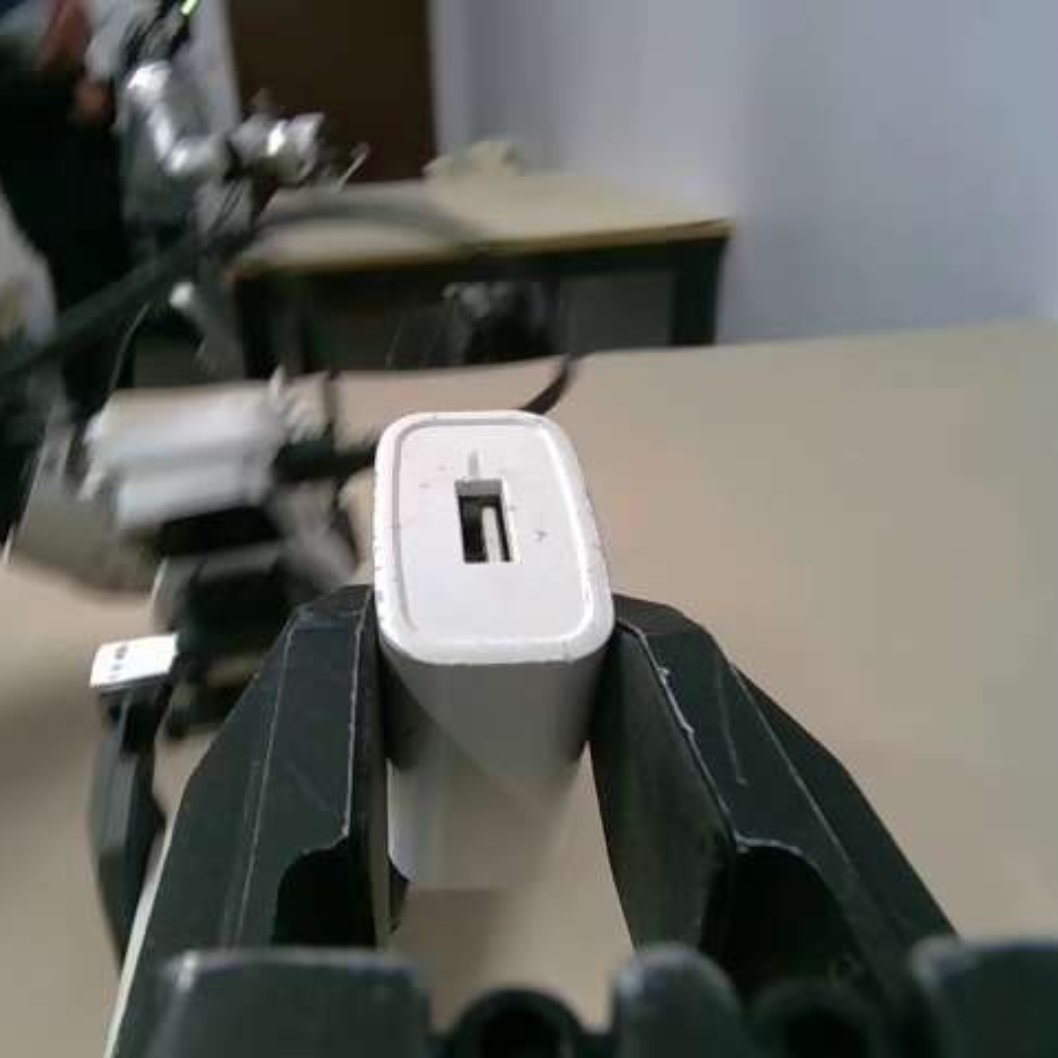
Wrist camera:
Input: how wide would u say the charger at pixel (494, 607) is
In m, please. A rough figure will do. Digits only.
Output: 0.02
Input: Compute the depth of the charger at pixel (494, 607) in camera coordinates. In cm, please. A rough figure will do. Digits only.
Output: 8
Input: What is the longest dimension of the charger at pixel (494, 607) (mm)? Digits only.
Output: 58
